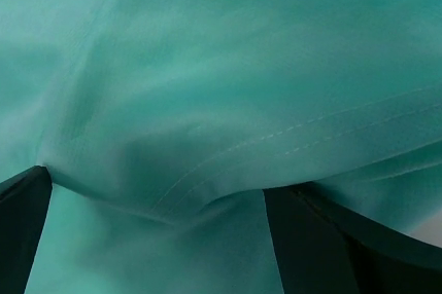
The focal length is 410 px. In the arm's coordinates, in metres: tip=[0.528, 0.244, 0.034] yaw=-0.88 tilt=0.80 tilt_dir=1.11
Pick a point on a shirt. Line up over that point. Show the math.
Shirt: at (236, 32)
Spot straight below the gripper: (157, 175)
Gap right in the picture ≈ 0.029 m
Gap up in the picture ≈ 0.050 m
Picture right, in the arm's axes = (cos(yaw), sin(yaw)) = (cos(-0.88), sin(-0.88)) = (0.637, -0.771)
Picture up, in the arm's axes = (-sin(yaw), cos(yaw)) = (0.771, 0.637)
Move = gap right * picture right + gap up * picture up = 0.029 * (0.637, -0.771) + 0.050 * (0.771, 0.637) = (0.057, 0.009) m
New position = tip + move = (0.528, 0.244) + (0.057, 0.009) = (0.585, 0.253) m
Length of the move = sqrt(0.057^2 + 0.009^2) = 0.058 m
Lined up before the move (within 0.02 m)? 0.058 >= 0.02, so no
